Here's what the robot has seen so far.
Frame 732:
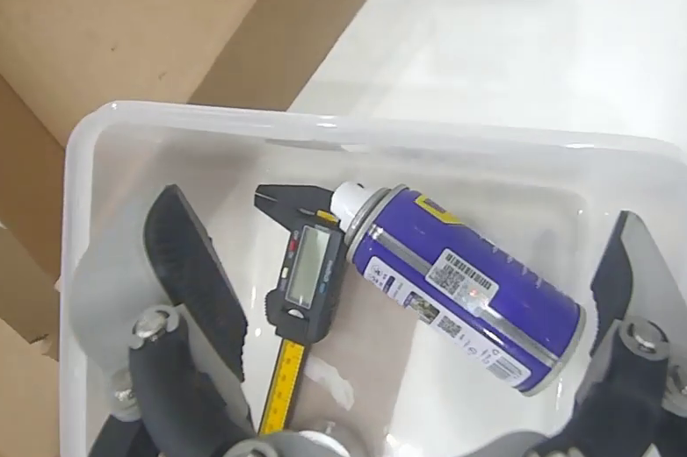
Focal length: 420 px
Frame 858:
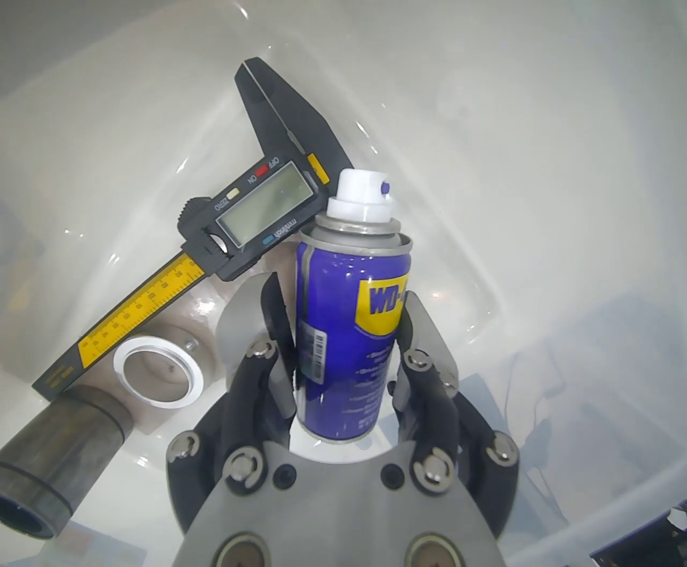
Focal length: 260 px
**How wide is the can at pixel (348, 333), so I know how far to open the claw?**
Just about 1.6 inches.

